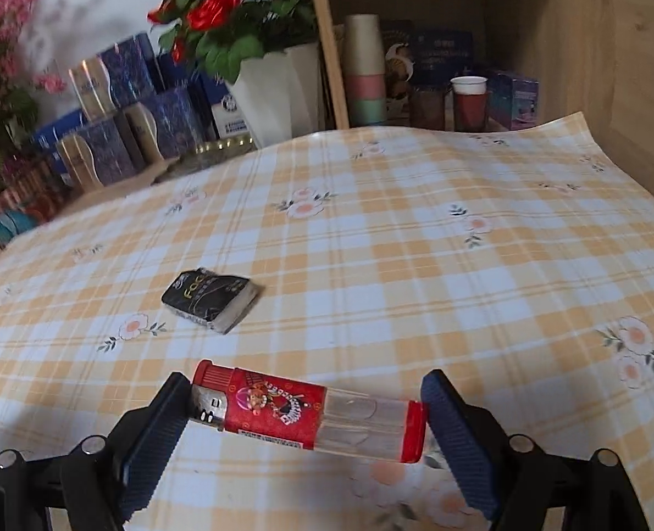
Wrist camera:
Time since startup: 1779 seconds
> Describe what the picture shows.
Two black gripper fingers hold a clear tube with red ends above a yellow and white checked, floral tablecloth, with a small black packet nearby and boxes, cups and flowers behind.
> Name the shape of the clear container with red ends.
A long cylinder
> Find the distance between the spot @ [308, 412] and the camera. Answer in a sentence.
The spot @ [308, 412] has a depth from the camera of 104 millimetres.
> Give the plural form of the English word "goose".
The plural of "goose" is "geese".
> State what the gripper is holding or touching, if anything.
A clear tube with red ends and a red label
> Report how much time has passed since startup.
1779 seconds have passed since startup.
